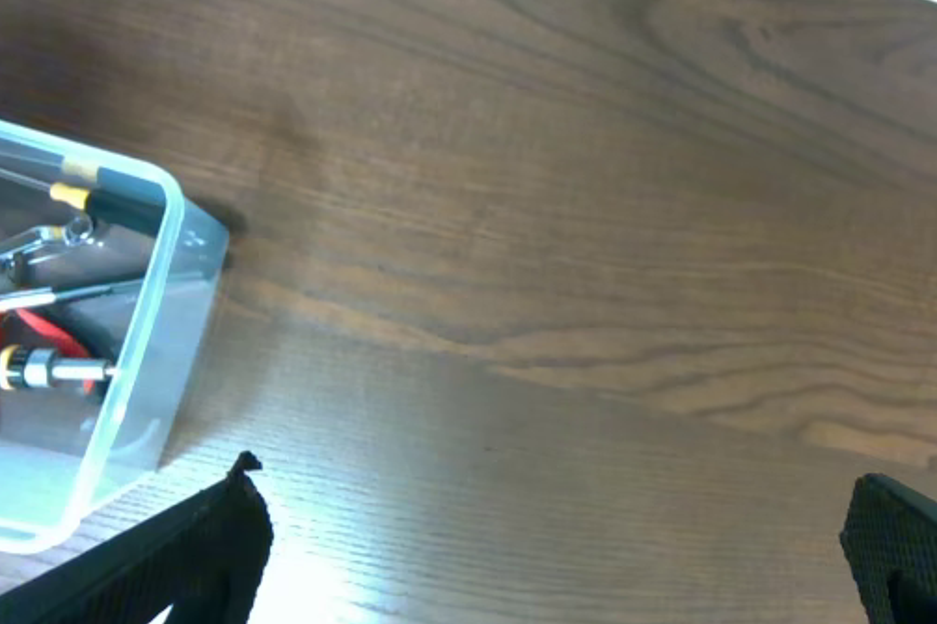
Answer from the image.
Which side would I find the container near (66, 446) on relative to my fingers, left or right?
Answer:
Left
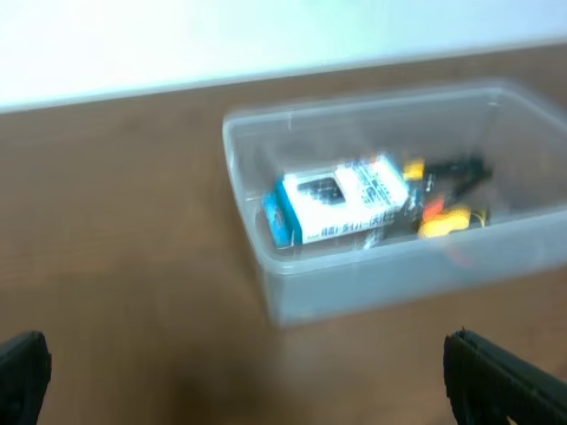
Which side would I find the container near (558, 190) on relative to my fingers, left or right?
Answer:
Right
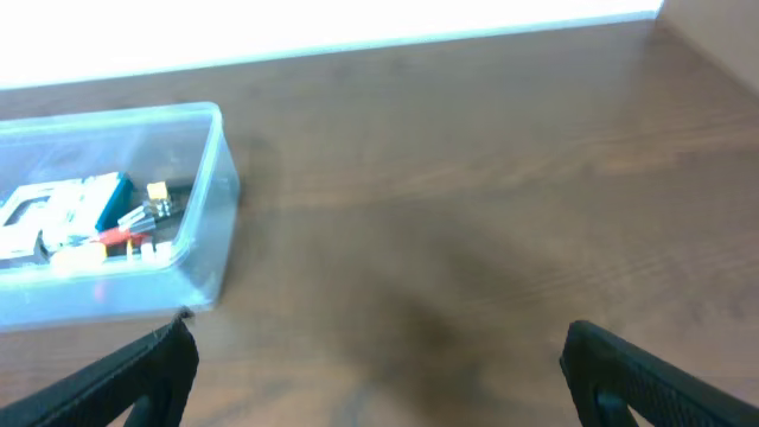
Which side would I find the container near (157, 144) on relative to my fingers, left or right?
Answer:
Left
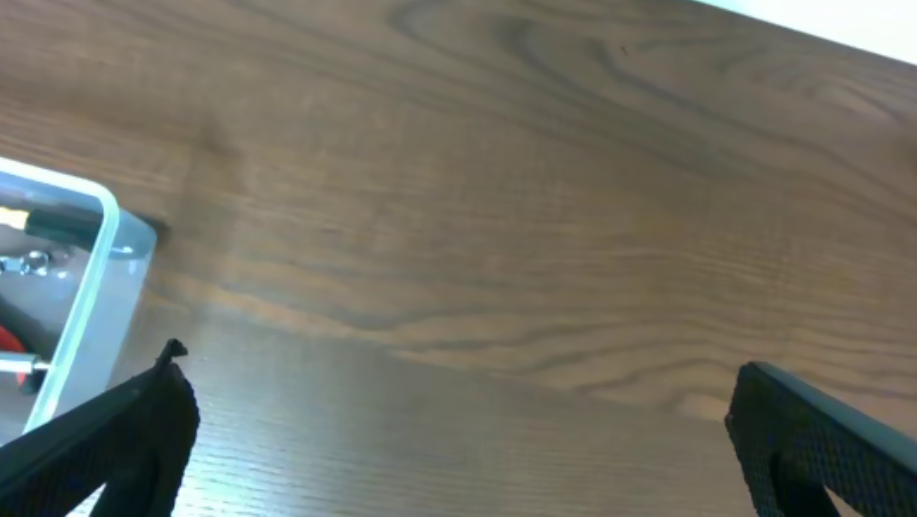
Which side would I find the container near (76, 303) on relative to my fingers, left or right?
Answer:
Left
